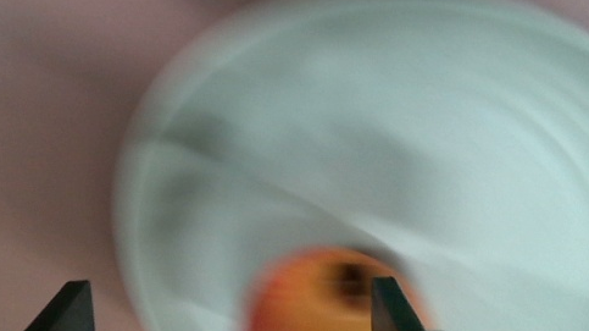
Operator: how far is the plate seen at (440, 125) in front of gripper along the direction its pointing
Robot: Approx. 2 cm.
Operator: If I wanted my jaws lined up with the plate seen at (440, 125), how far would I slide sideways?
Robot: Right by 8 cm.
Operator: Report the plate seen at (440, 125)'s offset above or below the gripper's aim line in the gripper frame.
Robot: Up by 5 cm.
